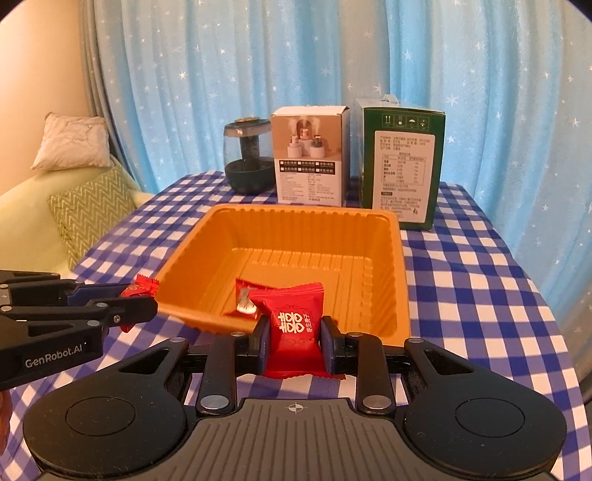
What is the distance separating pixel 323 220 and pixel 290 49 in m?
0.598

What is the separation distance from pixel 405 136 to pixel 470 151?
35.4 cm

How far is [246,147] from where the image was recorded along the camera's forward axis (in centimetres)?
57.9

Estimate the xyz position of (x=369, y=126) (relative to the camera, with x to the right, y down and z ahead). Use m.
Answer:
(0.108, -0.189, 0.364)

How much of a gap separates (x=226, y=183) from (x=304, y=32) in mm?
508

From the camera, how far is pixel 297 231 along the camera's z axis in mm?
400

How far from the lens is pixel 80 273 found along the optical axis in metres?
0.411

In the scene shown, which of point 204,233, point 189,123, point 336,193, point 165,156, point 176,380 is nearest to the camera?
point 176,380

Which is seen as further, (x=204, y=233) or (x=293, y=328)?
(x=204, y=233)

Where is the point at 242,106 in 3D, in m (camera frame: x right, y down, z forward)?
(-0.173, -0.495, 0.810)

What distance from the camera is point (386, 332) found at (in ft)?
0.793

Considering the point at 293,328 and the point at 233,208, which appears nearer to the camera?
the point at 293,328

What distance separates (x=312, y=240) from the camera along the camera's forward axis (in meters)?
0.399

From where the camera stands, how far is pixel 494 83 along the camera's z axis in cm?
46.6

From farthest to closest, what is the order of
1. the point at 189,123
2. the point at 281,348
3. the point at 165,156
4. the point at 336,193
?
the point at 165,156 > the point at 189,123 > the point at 336,193 > the point at 281,348

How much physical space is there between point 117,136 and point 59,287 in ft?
4.813

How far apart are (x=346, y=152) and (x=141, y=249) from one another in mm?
427

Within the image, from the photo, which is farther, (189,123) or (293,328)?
(189,123)

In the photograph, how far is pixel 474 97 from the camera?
0.474 meters

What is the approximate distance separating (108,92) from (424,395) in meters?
1.630

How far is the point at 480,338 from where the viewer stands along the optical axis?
264mm

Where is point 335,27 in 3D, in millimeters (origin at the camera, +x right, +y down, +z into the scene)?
(115, -657, 591)

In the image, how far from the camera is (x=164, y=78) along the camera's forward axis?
0.895 m
